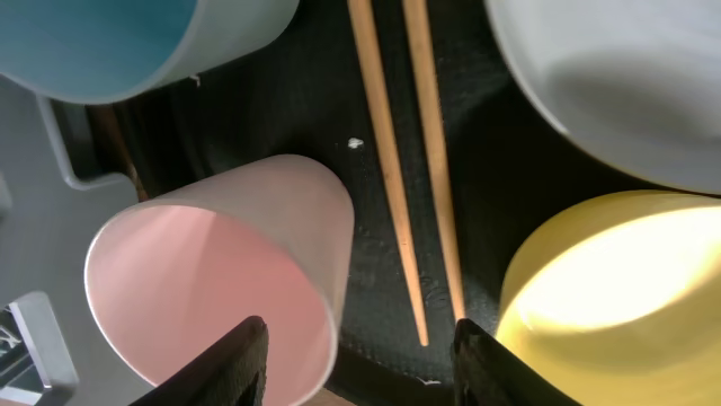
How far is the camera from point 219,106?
168 millimetres

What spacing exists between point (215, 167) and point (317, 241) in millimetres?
98

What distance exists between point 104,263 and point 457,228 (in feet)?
0.447

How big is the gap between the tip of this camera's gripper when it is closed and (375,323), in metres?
0.112

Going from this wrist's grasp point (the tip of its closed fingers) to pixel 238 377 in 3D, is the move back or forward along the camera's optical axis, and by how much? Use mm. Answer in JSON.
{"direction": "back", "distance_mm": 20}

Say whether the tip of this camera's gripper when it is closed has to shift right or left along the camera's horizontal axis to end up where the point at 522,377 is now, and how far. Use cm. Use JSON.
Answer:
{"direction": "right", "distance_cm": 2.9}

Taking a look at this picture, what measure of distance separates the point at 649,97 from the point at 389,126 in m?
0.097

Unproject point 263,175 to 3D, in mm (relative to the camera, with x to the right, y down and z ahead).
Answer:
(-32, -9, 126)

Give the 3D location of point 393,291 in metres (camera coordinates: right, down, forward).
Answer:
(0.019, 0.046, 0.191)

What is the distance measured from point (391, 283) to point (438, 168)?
6.7cm

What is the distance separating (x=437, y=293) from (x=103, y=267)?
0.142m

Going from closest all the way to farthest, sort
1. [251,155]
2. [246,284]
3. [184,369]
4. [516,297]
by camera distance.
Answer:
1. [184,369]
2. [516,297]
3. [246,284]
4. [251,155]

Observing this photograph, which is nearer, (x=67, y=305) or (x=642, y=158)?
(x=642, y=158)

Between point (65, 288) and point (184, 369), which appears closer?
point (184, 369)

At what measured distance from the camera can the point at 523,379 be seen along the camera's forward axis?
0.062 meters

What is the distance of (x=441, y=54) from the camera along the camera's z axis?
0.466 feet

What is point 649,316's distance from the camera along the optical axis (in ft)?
0.547

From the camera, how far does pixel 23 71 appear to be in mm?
83

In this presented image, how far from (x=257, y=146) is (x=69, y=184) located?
0.083 m

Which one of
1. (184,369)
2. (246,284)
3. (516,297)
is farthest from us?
(246,284)

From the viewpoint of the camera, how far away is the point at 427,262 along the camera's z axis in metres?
0.179

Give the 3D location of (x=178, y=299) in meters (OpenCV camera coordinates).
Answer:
(-0.064, 0.035, 0.131)

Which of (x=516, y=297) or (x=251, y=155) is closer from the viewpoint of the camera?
(x=516, y=297)

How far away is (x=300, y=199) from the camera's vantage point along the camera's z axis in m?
0.120

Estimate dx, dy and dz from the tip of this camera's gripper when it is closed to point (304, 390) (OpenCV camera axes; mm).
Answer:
(-15, 21, 13)

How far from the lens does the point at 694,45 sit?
0.413 ft

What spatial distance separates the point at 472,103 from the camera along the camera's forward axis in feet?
0.483
